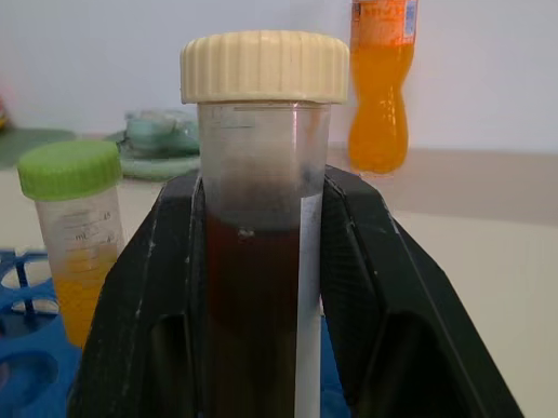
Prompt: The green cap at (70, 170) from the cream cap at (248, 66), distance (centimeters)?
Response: Approximately 9.4cm

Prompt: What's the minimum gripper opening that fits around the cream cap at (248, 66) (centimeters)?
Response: Approximately 1.1cm

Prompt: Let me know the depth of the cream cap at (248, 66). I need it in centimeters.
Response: Approximately 7.1cm

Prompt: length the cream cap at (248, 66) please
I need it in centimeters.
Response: Approximately 3.1cm

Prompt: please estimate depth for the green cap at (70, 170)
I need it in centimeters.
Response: Approximately 14.5cm

